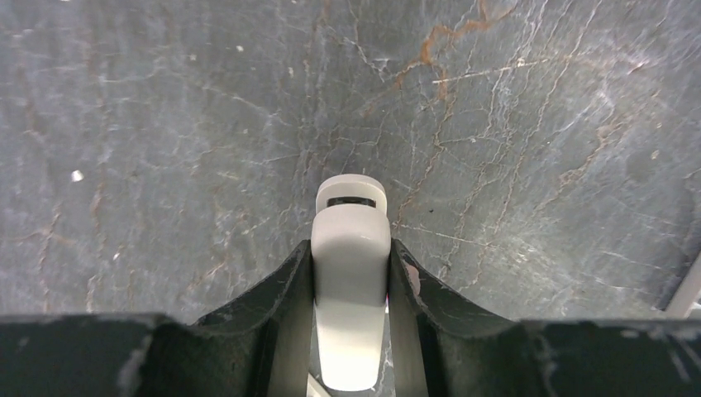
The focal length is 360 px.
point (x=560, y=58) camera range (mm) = 144
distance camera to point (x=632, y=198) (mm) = 156
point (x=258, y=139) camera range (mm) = 183
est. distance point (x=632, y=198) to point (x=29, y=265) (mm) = 370
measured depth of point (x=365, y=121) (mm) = 169
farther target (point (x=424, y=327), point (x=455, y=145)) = point (x=455, y=145)
